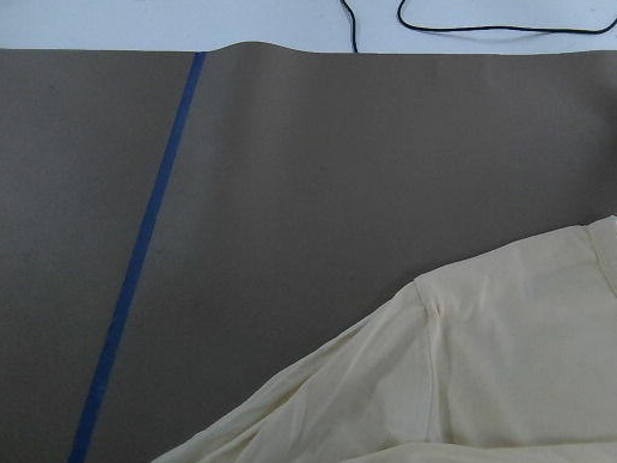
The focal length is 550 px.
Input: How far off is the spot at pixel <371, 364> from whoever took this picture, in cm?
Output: about 32.1 cm
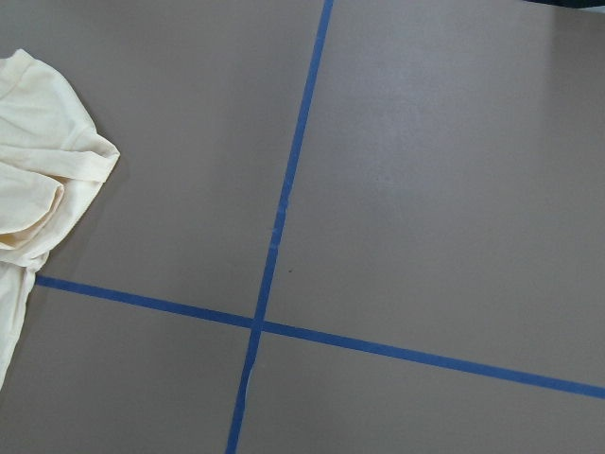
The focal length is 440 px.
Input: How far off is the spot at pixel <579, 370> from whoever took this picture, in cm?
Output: about 40.5 cm
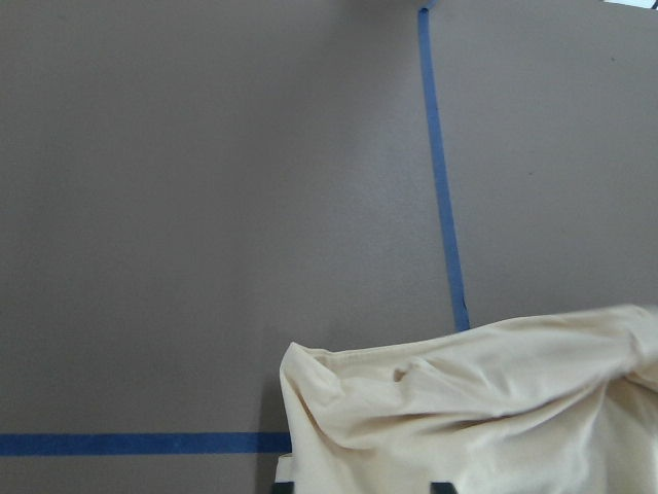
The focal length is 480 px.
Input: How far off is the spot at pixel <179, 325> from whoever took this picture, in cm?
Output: about 28.2 cm
